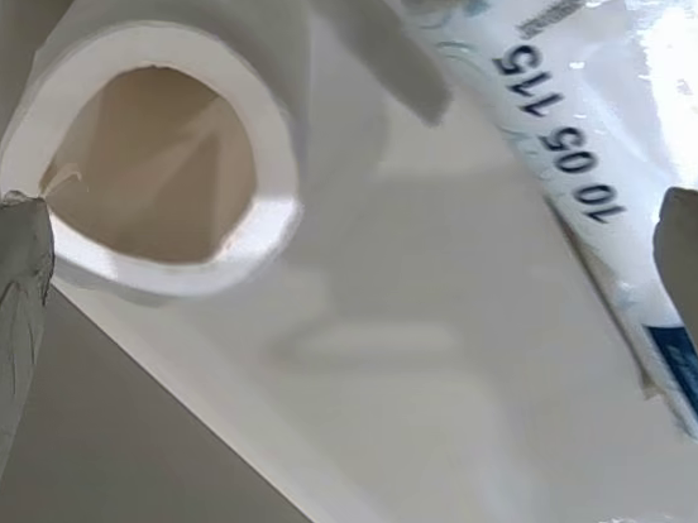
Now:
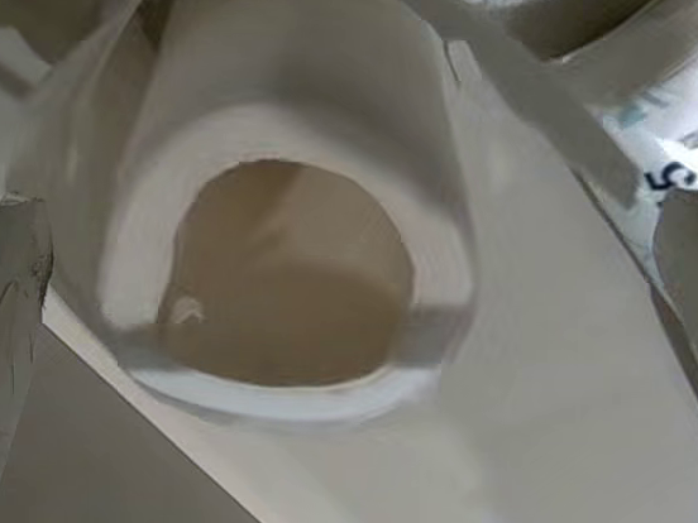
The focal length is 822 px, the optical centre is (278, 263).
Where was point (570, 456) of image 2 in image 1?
[492, 358]
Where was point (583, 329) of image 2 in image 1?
[489, 231]
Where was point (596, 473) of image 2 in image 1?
[517, 375]
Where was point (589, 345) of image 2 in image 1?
[497, 247]
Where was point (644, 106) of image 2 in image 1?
out of view
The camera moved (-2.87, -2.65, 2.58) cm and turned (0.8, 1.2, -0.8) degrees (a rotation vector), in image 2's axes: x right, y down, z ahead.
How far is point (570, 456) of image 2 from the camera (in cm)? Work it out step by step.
Match in image 1: (492, 358)
Lens distortion: small
Without the rotation = (492, 358) rotated by (-0.8, -1.2, 0.8) degrees = (473, 372)
Disparity in x = 473 - 570 = -97 px
Pixels from centre = 473 - 278 = 195 px
Depth = (focal length · move right - pixels from centre · move ahead) / disparity = (822 · (-2.87) - 195 · 2.58) / (-97) = (-2359.14 - 503.1) / (-97) = -2862.24 / (-97) = 29.5 cm
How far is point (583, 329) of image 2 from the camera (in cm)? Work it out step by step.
Match in image 1: (489, 231)
Lens distortion: small
Without the rotation = (489, 231) rotated by (-0.8, -1.2, 0.8) degrees = (471, 245)
Disparity in x = 471 - 583 = -112 px
Pixels from centre = 471 - 278 = 193 px
Depth = (focal length · move right - pixels from centre · move ahead) / disparity = (822 · (-2.87) - 193 · 2.58) / (-112) = (-2359.14 - 497.94) / (-112) = -2857.08 / (-112) = 25.5 cm
